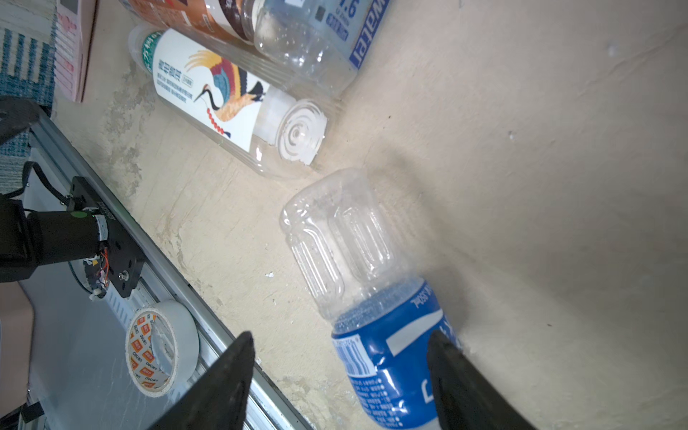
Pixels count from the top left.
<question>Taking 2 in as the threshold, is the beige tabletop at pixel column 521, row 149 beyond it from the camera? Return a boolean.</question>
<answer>True</answer>
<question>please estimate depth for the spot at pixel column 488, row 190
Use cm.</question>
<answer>14.5 cm</answer>
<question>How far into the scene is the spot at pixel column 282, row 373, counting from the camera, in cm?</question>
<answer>22.1 cm</answer>
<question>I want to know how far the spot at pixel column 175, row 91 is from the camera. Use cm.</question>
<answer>16.9 cm</answer>
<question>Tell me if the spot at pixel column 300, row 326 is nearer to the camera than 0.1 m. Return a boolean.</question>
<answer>False</answer>
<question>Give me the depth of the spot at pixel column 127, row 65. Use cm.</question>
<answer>30.3 cm</answer>
